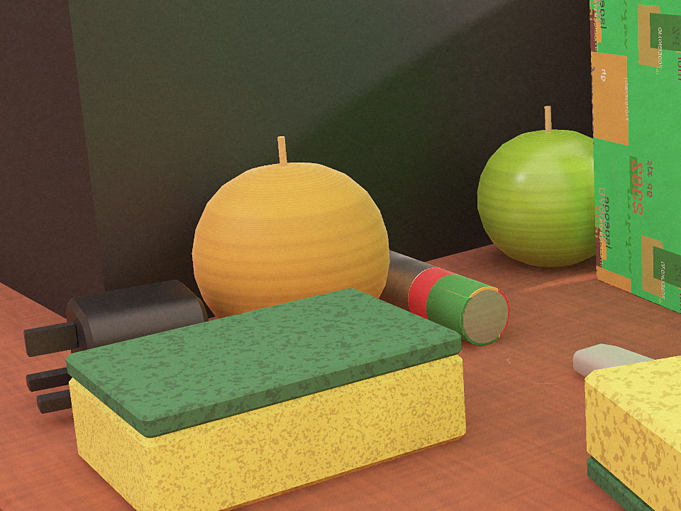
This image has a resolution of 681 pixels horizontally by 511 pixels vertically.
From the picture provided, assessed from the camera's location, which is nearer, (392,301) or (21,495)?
(21,495)

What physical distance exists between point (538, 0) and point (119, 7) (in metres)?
0.198

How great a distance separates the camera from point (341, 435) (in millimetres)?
361

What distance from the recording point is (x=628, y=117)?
1.594 ft

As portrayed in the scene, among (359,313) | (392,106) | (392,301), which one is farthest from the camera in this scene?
(392,106)

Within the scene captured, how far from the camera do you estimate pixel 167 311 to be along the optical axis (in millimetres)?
421

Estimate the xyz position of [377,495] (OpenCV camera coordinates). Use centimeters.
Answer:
(1.0, 6.4, 35.3)

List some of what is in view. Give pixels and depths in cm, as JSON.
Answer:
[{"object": "battery", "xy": [447, 299], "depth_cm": 46.1}]

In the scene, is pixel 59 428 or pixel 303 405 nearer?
pixel 303 405

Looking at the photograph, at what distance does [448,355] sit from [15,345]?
197mm

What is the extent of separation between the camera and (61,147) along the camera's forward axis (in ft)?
1.623

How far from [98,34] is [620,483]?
0.806ft

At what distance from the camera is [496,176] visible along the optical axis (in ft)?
1.743

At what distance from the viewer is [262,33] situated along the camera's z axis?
1.660 ft

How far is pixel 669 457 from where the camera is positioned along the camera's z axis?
0.998 ft

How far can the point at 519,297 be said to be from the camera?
0.511m

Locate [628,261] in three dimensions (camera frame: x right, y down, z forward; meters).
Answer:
(0.108, 0.002, 0.501)

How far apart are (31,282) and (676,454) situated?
327 mm
